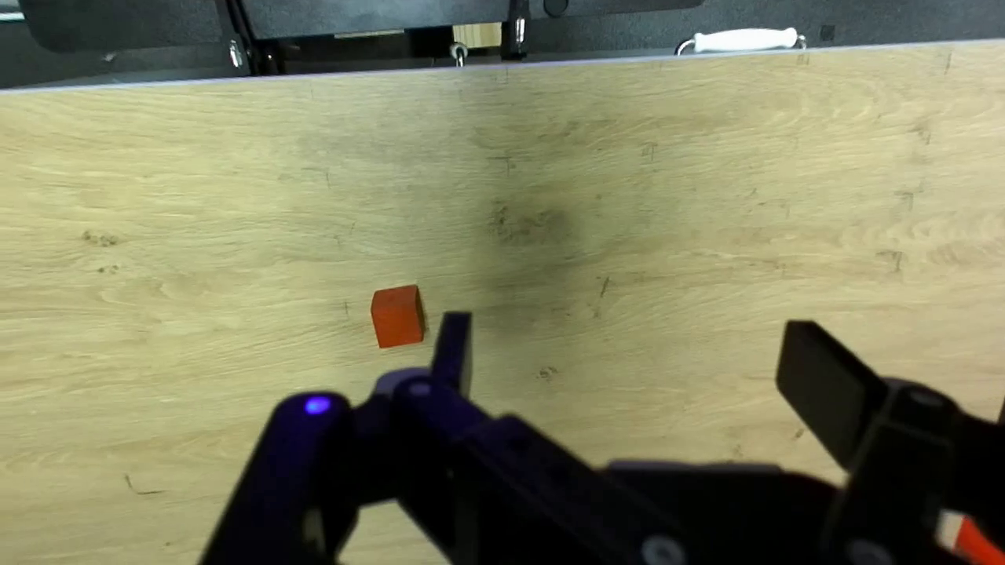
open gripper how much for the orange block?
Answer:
0.045 metres
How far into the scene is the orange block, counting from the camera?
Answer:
0.507 metres
